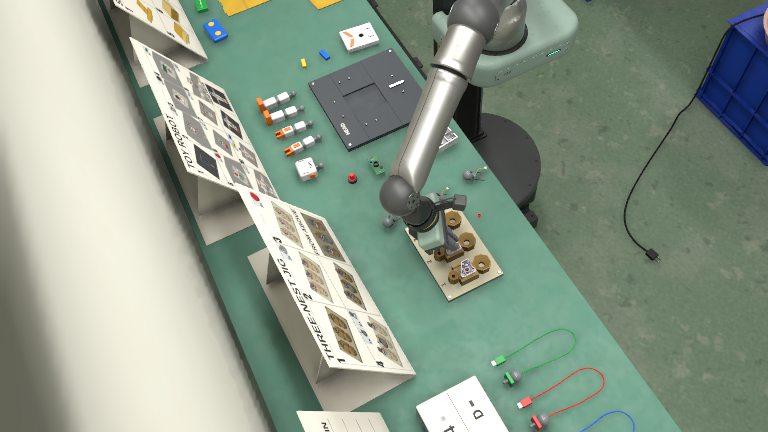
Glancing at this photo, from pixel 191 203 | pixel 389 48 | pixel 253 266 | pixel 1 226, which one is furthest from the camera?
pixel 389 48

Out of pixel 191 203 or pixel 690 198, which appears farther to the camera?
pixel 690 198

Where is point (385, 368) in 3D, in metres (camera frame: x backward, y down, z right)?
(-1.303, 0.281, 0.003)

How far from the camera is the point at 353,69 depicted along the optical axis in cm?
182.1

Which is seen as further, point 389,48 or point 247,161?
point 389,48

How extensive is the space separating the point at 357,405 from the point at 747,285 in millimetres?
1550

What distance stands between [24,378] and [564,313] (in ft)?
4.042

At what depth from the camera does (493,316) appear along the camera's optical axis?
4.768 feet

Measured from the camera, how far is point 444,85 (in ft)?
4.192

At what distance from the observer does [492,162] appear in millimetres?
2333

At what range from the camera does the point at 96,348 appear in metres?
0.492

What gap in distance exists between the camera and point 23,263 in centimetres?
42.4

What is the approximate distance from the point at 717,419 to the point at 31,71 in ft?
6.763

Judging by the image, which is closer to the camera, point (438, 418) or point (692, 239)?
point (438, 418)

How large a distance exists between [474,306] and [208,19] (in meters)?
1.123

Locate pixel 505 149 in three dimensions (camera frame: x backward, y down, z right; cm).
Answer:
(-235.7, -22.2, 40.6)

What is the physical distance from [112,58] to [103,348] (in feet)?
4.889

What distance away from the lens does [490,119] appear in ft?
7.963

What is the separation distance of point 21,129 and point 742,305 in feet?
7.402

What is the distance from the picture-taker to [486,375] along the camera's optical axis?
1390 mm

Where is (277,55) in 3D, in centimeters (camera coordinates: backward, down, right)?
(-188.3, -42.8, -28.4)

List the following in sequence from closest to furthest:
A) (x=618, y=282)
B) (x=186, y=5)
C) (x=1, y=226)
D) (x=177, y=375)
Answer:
(x=1, y=226) → (x=177, y=375) → (x=186, y=5) → (x=618, y=282)

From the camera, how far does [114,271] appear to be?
66.5 centimetres
